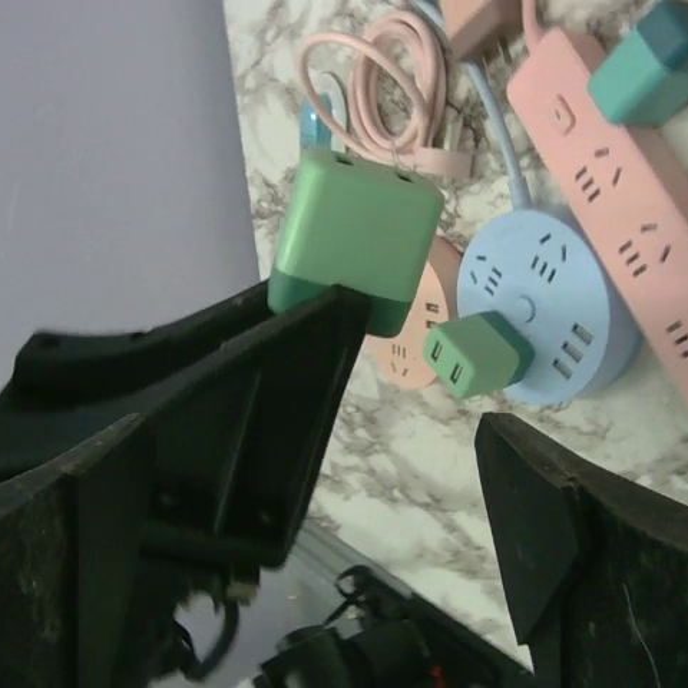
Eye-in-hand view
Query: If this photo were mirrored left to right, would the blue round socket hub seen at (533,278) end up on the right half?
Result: no
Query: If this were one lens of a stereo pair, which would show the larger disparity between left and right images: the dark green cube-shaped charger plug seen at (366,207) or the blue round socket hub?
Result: the dark green cube-shaped charger plug
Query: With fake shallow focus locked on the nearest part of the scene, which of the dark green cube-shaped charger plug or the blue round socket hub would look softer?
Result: the blue round socket hub
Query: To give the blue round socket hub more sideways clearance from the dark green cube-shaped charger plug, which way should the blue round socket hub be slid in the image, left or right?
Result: right
